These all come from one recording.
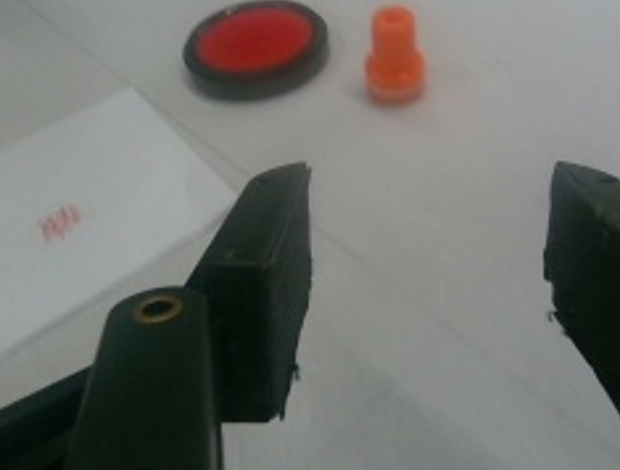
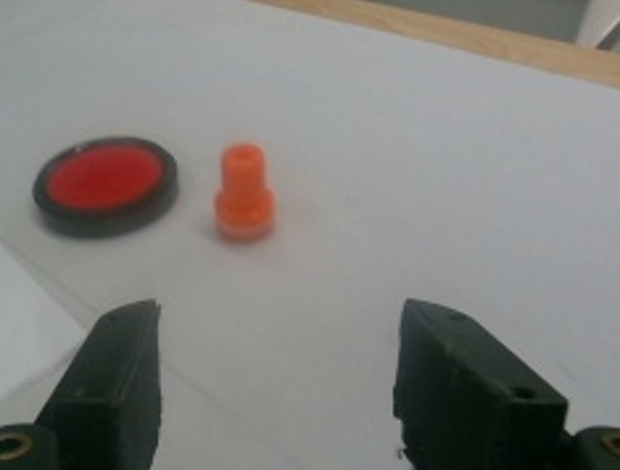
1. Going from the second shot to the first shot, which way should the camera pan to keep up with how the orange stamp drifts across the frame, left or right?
right
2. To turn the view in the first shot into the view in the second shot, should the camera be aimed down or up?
up
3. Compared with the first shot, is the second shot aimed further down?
no
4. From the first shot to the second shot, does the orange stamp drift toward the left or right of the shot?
left
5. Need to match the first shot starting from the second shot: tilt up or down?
down
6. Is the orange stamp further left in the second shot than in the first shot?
yes
